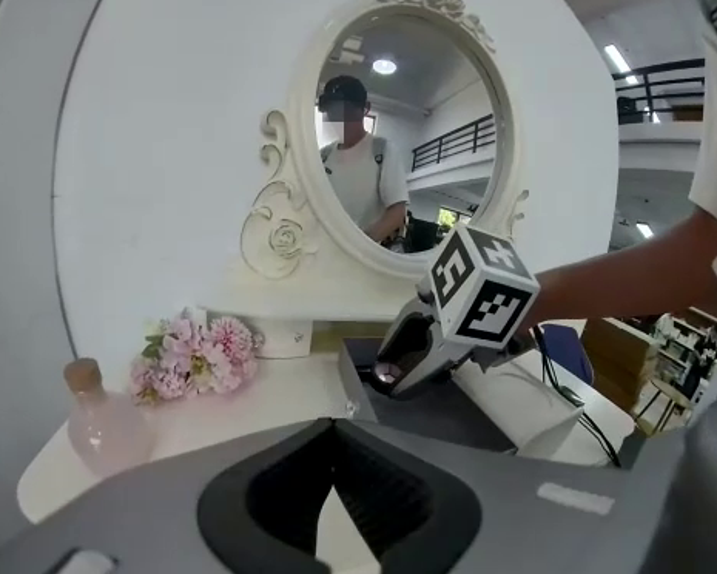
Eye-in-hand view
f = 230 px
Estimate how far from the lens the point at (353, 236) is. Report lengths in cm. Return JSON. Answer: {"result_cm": 43.9}
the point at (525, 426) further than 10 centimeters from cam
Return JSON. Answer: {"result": true}
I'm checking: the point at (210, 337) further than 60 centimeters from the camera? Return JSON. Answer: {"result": false}
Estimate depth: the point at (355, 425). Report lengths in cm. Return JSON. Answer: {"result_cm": 9.5}
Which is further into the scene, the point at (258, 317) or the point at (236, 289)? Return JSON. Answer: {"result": "point at (236, 289)"}
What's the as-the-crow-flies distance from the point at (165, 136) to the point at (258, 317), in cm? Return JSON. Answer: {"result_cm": 39.0}
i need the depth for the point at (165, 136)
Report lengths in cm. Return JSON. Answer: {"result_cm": 30.9}
